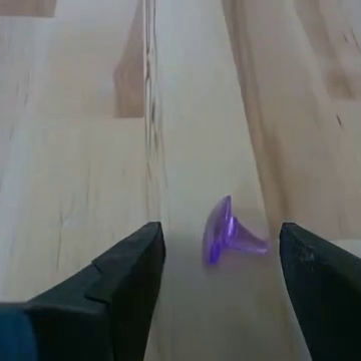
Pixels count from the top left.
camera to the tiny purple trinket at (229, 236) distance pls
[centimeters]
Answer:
~11.1 centimeters
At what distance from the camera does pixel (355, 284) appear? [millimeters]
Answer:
~64 millimeters
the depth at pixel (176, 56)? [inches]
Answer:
~6.0 inches
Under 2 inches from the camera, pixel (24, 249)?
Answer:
no
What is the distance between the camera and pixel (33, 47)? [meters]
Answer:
~0.146 meters
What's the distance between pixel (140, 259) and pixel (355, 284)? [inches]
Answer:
~1.9 inches
